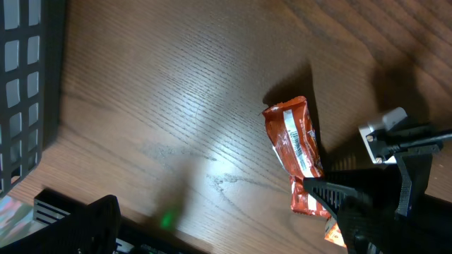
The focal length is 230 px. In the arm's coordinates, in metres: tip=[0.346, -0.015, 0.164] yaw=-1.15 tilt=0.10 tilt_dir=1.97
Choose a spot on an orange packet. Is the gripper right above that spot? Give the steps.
Orange packet: pixel (291, 132)
Where the gripper would land: (244, 88)
Offset right in the picture ≈ 0.053 m
Offset up in the picture ≈ -0.037 m
Picture right, in the arm's axes = (cos(yaw), sin(yaw)) = (cos(-1.15), sin(-1.15)) = (0.408, -0.913)
Picture up, in the arm's axes = (-sin(yaw), cos(yaw)) = (0.913, 0.408)
Move = offset right × picture right + offset up × picture up = 0.053 × (0.408, -0.913) + (-0.037) × (0.913, 0.408) = (-0.012, -0.063) m
New position = tip + move = (0.346, -0.015) + (-0.012, -0.063) = (0.334, -0.078) m
Length of the move = √((-0.012)² + (-0.063)²) = 0.064 m
Lined up (within 0.02 m)? 0.064 ≥ 0.02, so no
